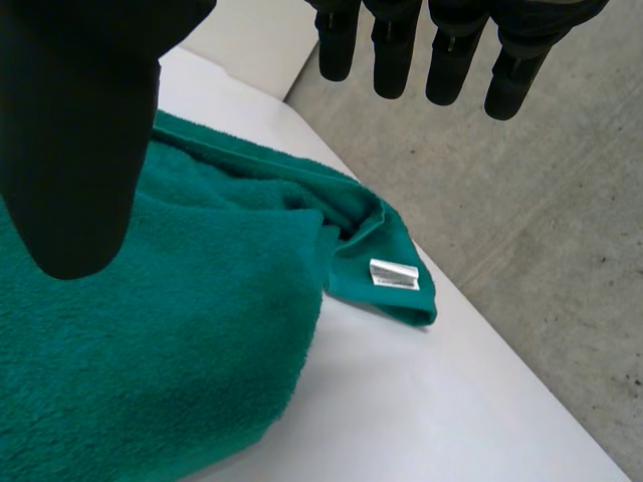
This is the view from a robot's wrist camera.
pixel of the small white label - [394, 274]
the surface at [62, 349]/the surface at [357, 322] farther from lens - The surface at [357, 322]
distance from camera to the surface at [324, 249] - 36.1 cm
